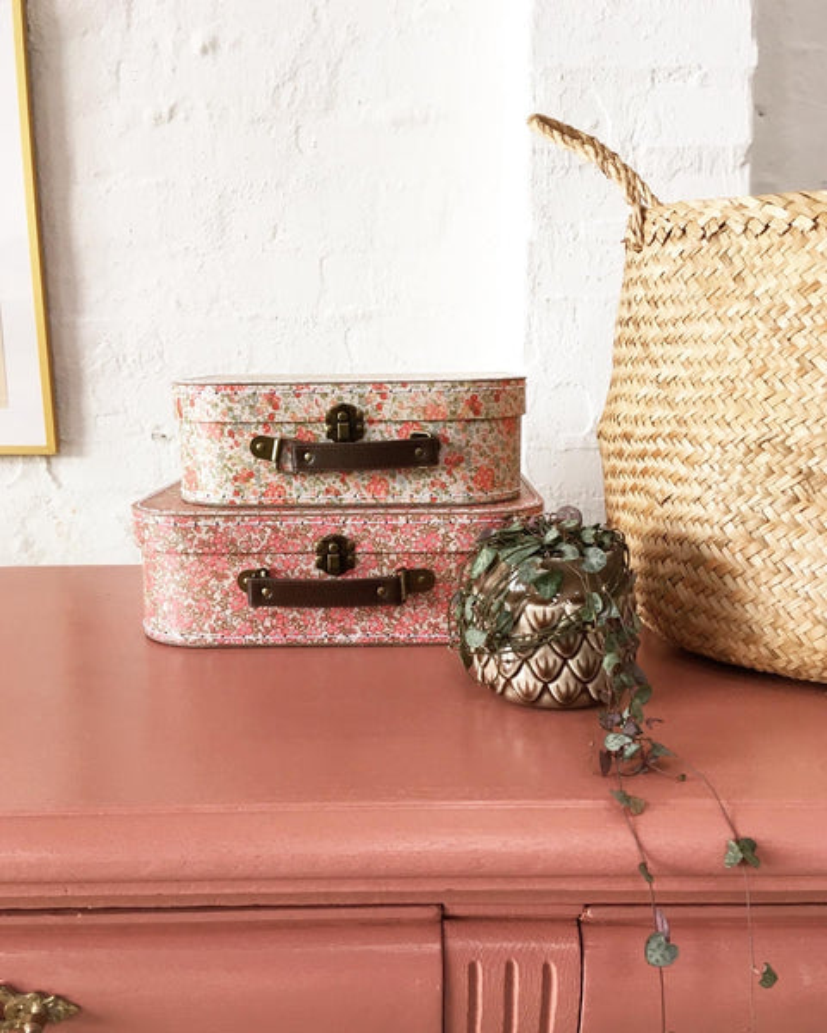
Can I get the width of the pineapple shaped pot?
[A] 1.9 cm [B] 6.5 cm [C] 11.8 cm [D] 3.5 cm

C

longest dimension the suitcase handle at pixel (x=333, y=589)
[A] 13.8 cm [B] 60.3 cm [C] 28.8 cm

A

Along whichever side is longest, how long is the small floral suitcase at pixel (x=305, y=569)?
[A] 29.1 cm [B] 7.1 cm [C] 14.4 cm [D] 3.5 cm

A

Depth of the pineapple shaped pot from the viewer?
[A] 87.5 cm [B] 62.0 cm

A

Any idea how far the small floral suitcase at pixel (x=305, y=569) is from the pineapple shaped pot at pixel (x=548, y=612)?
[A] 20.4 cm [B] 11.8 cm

A

